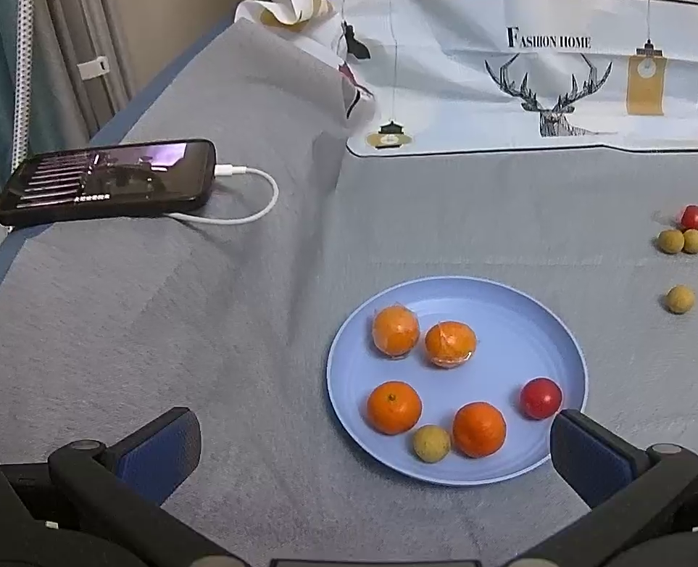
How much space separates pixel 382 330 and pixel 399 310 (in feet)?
0.071

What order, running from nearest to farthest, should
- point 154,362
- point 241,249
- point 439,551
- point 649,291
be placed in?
point 154,362 < point 439,551 < point 241,249 < point 649,291

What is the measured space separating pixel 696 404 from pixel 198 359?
38.5 cm

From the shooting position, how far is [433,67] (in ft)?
2.314

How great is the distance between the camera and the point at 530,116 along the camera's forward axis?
0.712 m

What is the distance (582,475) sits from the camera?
11.3 centimetres

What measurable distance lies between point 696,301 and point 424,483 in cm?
33.0

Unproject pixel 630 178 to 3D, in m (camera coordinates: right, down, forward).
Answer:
(0.346, -0.130, 0.594)

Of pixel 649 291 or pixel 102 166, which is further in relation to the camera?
pixel 649 291

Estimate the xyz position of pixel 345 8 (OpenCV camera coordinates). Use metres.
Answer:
(-0.009, -0.371, 0.662)

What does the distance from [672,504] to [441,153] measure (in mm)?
631

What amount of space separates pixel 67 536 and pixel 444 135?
700 millimetres

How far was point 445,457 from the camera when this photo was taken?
36.1 cm

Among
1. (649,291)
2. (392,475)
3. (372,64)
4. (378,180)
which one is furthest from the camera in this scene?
(372,64)

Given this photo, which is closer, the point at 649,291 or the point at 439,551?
the point at 439,551

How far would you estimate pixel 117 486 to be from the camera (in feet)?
0.262

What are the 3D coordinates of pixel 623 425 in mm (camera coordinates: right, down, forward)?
(212, 111, 370)

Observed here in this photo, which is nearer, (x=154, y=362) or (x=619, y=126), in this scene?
(x=154, y=362)

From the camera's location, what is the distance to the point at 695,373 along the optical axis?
1.293 ft

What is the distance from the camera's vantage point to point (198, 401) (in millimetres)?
295

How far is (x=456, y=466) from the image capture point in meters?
0.355

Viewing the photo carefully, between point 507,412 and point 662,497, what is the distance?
327 millimetres

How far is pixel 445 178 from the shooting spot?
62.3 centimetres
